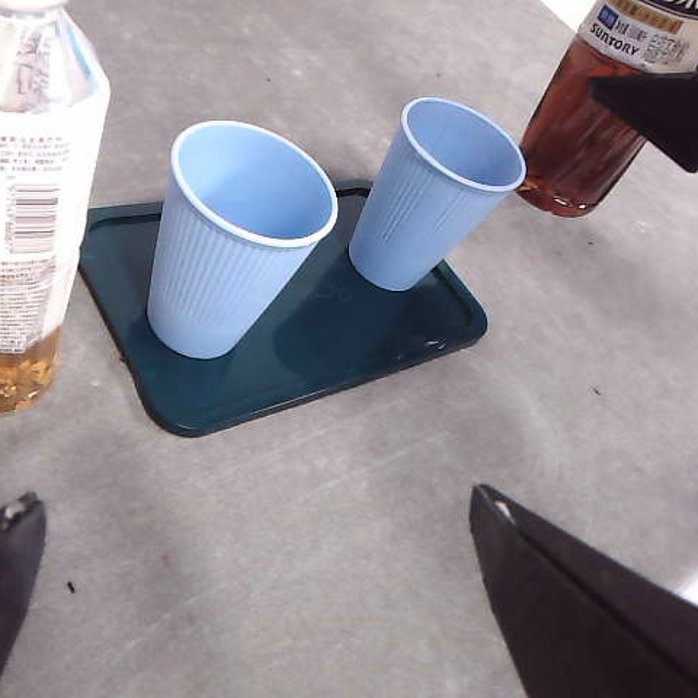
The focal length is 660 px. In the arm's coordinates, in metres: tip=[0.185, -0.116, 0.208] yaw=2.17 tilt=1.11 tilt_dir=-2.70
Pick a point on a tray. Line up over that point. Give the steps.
Tray: pixel (293, 342)
Spot straight below the gripper: below the picture
Gap right in the picture ≈ 0.075 m
Gap up in the picture ≈ 0.214 m
Picture right, in the arm's axes = (cos(yaw), sin(yaw)) = (cos(2.17), sin(2.17)) = (-0.564, 0.826)
Picture up, in the arm's axes = (-sin(yaw), cos(yaw)) = (-0.826, -0.564)
Move = gap right * picture right + gap up * picture up = 0.075 * (-0.564, 0.826) + 0.214 * (-0.826, -0.564) = (-0.219, -0.059) m
New position = tip + move = (0.185, -0.116) + (-0.219, -0.059) = (-0.034, -0.175) m
Length of the move = sqrt((-0.219)^2 + (-0.059)^2) = 0.227 m
Already lined up (within 0.02 m)? 0.227 >= 0.02, so no
